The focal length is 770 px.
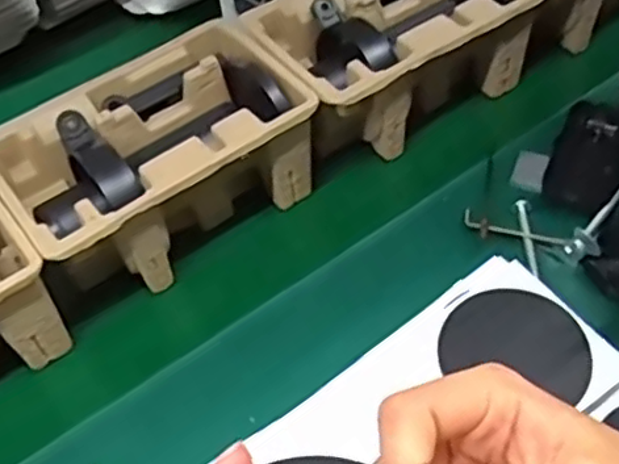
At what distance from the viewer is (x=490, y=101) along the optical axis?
0.702 m

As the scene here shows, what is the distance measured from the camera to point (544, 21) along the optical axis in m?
0.662

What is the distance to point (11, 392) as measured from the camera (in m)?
0.605

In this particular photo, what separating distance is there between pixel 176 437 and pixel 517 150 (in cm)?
35.1

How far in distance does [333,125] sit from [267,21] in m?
0.110

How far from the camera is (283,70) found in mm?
592

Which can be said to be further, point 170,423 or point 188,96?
point 188,96

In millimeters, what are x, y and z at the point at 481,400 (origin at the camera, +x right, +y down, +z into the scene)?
(53, 52, 239)

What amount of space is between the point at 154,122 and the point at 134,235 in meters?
0.107

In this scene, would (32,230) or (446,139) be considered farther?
(446,139)

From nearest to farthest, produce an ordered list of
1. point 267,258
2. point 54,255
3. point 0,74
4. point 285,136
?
1. point 54,255
2. point 285,136
3. point 267,258
4. point 0,74

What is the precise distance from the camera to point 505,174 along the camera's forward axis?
2.054 feet

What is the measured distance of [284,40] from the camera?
65.2 cm

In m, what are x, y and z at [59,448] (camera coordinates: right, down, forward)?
(-0.165, 0.143, 0.523)

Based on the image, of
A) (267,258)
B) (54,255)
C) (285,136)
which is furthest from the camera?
(267,258)

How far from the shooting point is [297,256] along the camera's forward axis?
2.233ft

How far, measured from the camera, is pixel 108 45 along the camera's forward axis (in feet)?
2.710

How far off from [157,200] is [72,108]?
11.5 cm

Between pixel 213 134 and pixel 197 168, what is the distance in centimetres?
3.5

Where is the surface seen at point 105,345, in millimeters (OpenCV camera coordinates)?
(-165, 92, 640)

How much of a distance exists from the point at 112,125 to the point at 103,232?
108mm

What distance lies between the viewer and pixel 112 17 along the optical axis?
835 mm

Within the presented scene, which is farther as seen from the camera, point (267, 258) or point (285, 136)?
point (267, 258)
